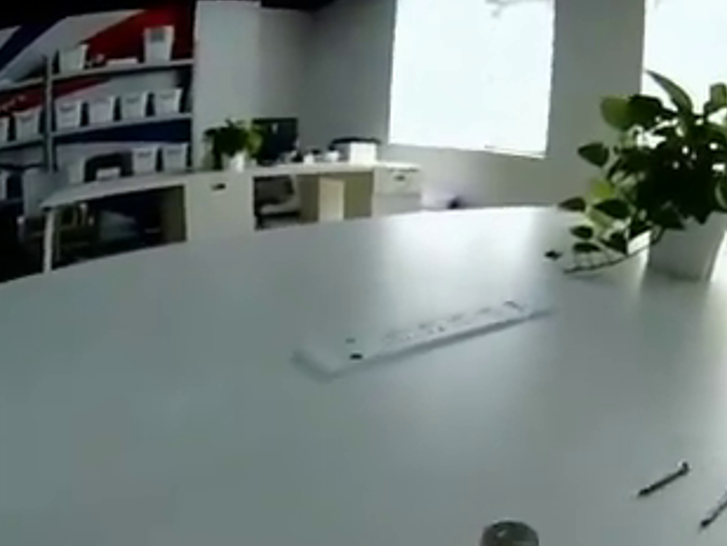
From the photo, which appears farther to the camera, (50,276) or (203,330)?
(50,276)

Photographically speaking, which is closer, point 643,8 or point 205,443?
point 205,443

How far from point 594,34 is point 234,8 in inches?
155.55

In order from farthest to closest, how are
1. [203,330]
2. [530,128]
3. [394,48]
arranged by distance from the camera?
[394,48]
[530,128]
[203,330]

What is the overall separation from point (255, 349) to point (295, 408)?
0.11m

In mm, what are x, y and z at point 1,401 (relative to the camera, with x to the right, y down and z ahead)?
(-315, 90, 335)

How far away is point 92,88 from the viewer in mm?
4330

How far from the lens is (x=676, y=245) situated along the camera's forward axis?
28.77 inches

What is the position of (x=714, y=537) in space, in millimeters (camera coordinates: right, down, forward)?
(193, 136, 193)

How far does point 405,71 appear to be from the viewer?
4.05 metres

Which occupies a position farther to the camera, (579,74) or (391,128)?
(391,128)

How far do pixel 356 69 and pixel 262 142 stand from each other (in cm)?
154.8

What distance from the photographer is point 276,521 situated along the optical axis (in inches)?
8.94

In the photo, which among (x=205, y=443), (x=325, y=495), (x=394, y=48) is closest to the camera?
(x=325, y=495)

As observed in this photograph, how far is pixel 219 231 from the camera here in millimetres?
2801

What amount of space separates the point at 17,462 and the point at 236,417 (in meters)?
0.16

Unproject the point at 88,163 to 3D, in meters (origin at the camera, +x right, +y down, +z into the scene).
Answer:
(-2.752, -1.219, 4.401)

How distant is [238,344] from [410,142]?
3.87 metres

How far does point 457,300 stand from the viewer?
1.853 feet

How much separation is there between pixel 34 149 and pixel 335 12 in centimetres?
333.6

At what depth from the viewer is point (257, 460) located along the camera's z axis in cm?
27.7

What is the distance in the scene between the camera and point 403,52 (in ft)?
13.27

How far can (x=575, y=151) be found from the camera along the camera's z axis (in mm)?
2710
